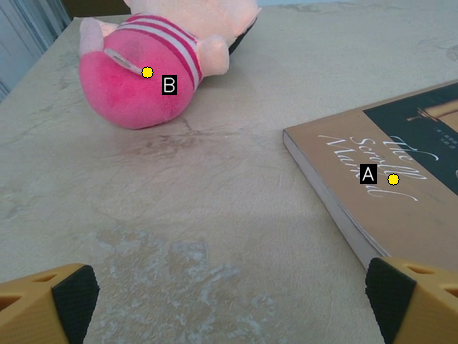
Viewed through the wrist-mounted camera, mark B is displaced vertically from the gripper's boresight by 0.049 metres up.
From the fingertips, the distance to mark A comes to 0.127 metres.
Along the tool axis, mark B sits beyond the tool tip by 0.127 metres.
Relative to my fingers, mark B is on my left.
